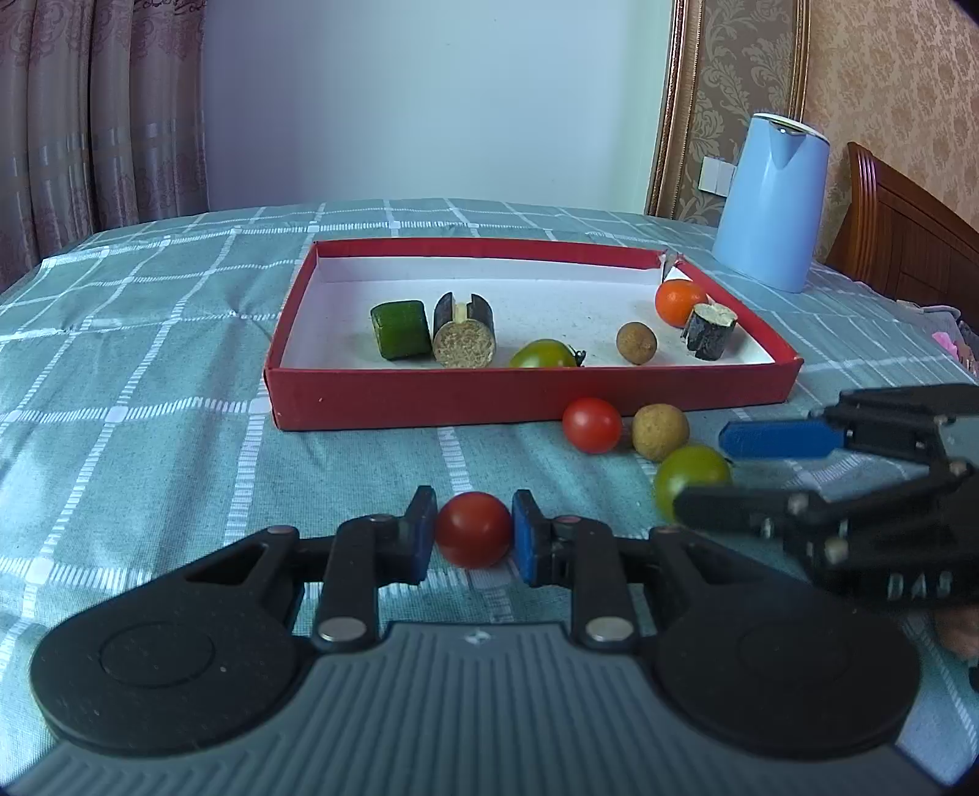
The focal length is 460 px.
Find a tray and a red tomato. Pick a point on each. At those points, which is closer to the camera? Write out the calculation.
Tray: at (328, 377), depth ~ 18.2 cm
Red tomato: at (474, 526), depth ~ 13.9 cm
Compare the depths: 13.9 < 18.2
Answer: red tomato
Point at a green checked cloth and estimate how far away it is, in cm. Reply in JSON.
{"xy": [144, 454], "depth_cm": 17.0}
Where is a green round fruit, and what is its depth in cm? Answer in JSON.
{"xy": [688, 465], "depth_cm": 16.3}
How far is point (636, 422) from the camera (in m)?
0.203
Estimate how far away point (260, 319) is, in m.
0.284
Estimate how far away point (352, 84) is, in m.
0.934
